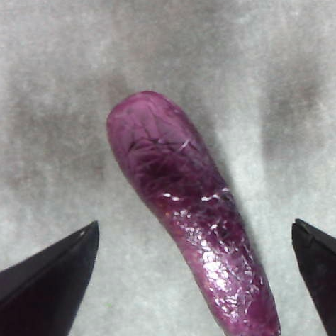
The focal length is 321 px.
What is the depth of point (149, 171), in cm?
13.9
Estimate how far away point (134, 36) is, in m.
0.165
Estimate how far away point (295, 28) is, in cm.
17.9
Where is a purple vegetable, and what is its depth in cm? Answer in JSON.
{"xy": [187, 209], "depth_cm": 14.1}
